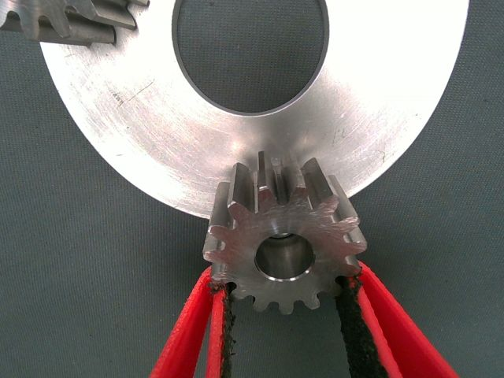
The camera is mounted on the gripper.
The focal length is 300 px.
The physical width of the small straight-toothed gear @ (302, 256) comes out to 3.8 cm.
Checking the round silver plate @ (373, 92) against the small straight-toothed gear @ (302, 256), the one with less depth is the small straight-toothed gear.
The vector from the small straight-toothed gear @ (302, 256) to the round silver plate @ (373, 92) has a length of 6.2 cm.
